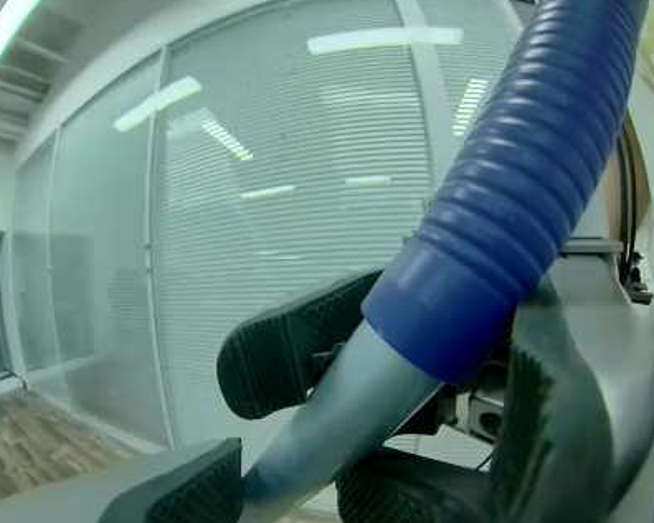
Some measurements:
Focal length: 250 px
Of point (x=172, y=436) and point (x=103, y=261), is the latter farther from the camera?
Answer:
Yes
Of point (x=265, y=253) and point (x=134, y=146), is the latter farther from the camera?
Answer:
Yes
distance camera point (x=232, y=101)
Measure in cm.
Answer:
99.1
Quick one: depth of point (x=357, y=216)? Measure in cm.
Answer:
86.4
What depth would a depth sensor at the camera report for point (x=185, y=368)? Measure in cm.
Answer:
95.4
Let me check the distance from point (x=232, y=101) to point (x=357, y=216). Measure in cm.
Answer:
75.6
